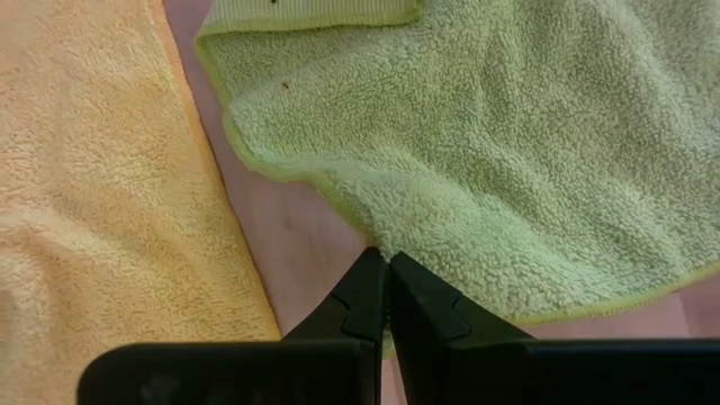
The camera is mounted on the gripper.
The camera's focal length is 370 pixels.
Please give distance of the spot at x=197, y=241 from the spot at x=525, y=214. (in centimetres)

About 15.0 centimetres

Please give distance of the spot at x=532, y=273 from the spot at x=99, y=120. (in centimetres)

About 20.8 centimetres

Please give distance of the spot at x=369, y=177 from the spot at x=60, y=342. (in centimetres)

About 17.0 centimetres

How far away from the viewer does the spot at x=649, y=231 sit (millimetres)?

About 149 millimetres

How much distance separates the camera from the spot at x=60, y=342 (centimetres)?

About 17.4 centimetres

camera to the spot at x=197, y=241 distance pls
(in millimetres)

About 173 millimetres

